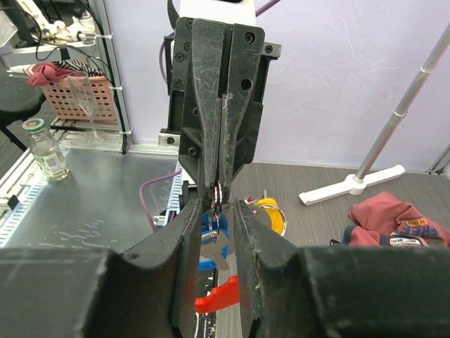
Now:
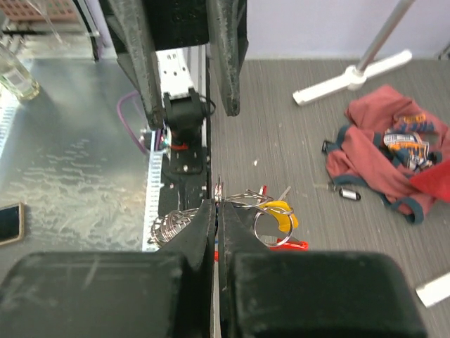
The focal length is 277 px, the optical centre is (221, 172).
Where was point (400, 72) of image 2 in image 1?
[396, 182]
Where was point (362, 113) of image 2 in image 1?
[365, 215]
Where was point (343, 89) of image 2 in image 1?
[345, 193]
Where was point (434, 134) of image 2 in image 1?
[439, 239]
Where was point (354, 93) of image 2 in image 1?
[355, 197]
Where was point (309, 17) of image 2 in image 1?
[311, 133]
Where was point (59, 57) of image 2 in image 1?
[92, 148]
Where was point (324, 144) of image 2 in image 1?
[331, 242]
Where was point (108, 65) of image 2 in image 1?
[133, 158]
